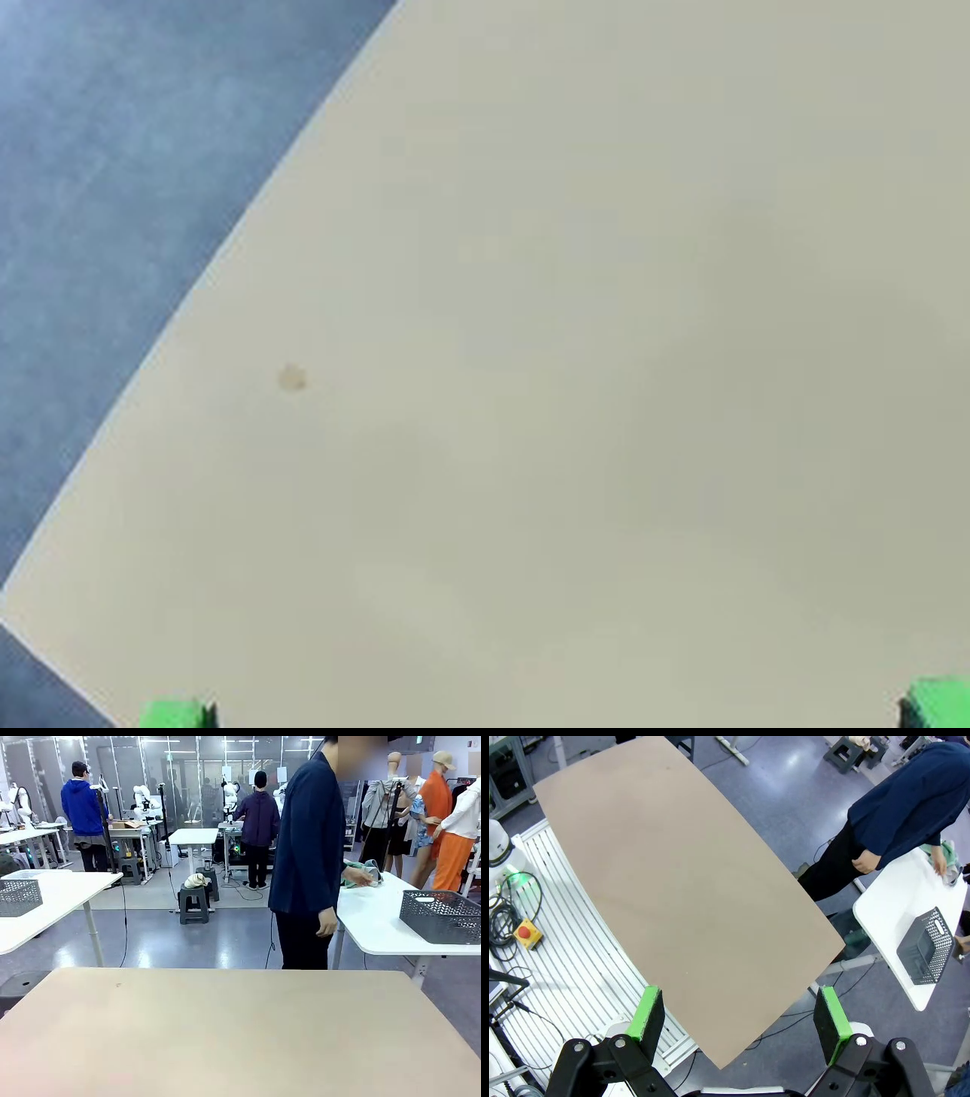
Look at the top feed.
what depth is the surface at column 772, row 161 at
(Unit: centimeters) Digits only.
75.3

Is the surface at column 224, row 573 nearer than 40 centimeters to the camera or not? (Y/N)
N.

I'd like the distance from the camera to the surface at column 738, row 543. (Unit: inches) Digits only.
27.6

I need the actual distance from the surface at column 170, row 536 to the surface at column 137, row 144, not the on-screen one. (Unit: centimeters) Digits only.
128.9

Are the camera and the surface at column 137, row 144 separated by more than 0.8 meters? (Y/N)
Y.

